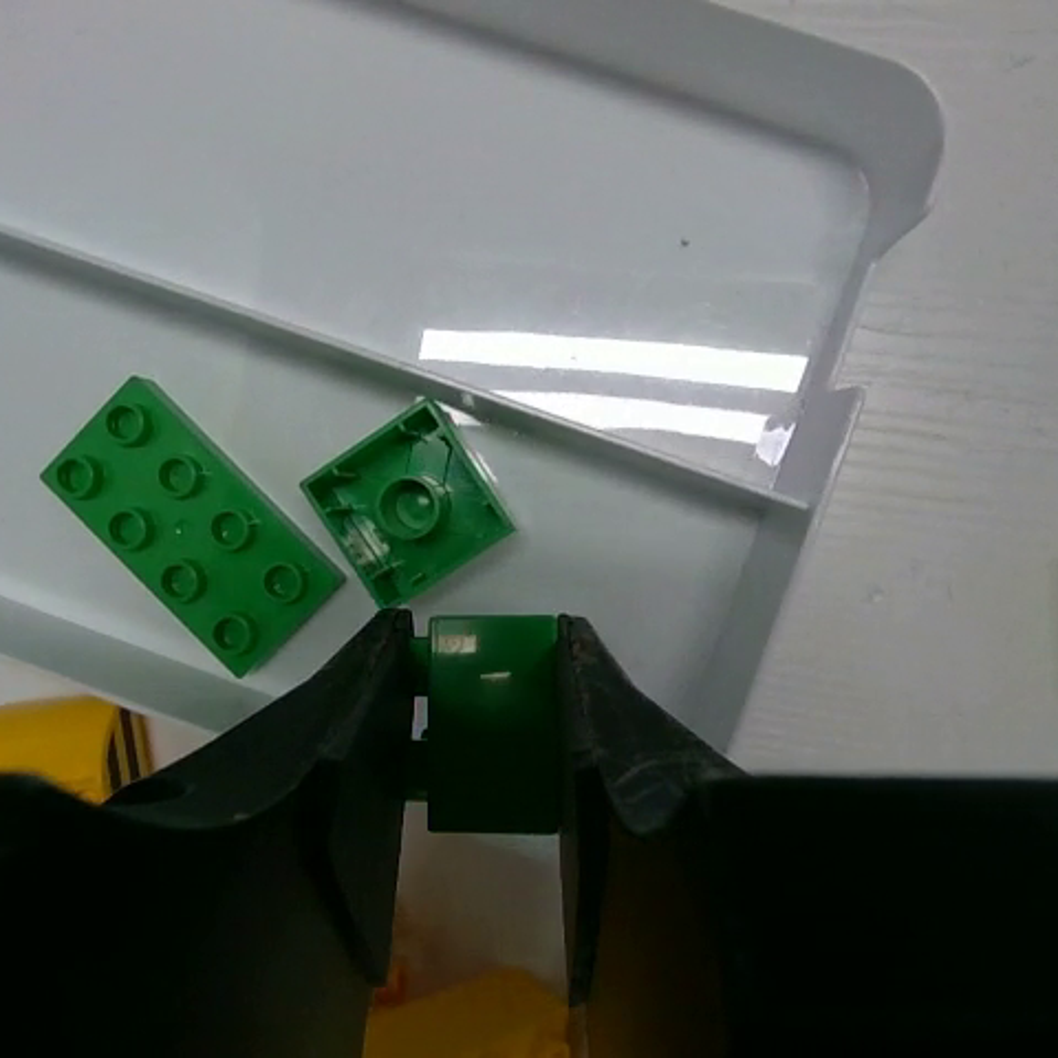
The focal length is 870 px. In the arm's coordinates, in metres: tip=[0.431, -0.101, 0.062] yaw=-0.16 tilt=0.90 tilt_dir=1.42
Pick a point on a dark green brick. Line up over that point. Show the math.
Dark green brick: at (490, 739)
Going straight down, the gripper lands at: (485, 634)
Offset right in the picture ~ 0.001 m
Offset up in the picture ~ -0.015 m
Picture right, in the arm's axes = (cos(yaw), sin(yaw)) = (cos(-0.16), sin(-0.16)) = (0.987, -0.159)
Picture up, in the arm's axes = (-sin(yaw), cos(yaw)) = (0.159, 0.987)
Move = offset right * picture right + offset up * picture up = 0.001 * (0.987, -0.159) + (-0.015) * (0.159, 0.987) = (-0.001, -0.015) m
Target = tip + move = (0.431, -0.101) + (-0.001, -0.015) = (0.430, -0.116) m
Length of the move = sqrt((-0.001)**2 + (-0.015)**2) = 0.015 m
Lined up before moving (within 0.02 m)? 0.015 < 0.02, so yes
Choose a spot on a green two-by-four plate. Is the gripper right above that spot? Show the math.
Green two-by-four plate: at (192, 523)
Going straight down, the gripper lands at: (485, 634)
Offset right in the picture ~ -0.066 m
Offset up in the picture ~ 0.020 m
Picture right, in the arm's axes = (cos(yaw), sin(yaw)) = (cos(-0.16), sin(-0.16)) = (0.987, -0.159)
Picture up, in the arm's axes = (-sin(yaw), cos(yaw)) = (0.159, 0.987)
Move = offset right * picture right + offset up * picture up = -0.066 * (0.987, -0.159) + 0.020 * (0.159, 0.987) = (-0.062, 0.030) m
Target = tip + move = (0.431, -0.101) + (-0.062, 0.030) = (0.369, -0.071) m
Length of the move = sqrt((-0.062)**2 + 0.030**2) = 0.069 m
Lined up (within 0.02 m)? 0.069 >= 0.02, so no
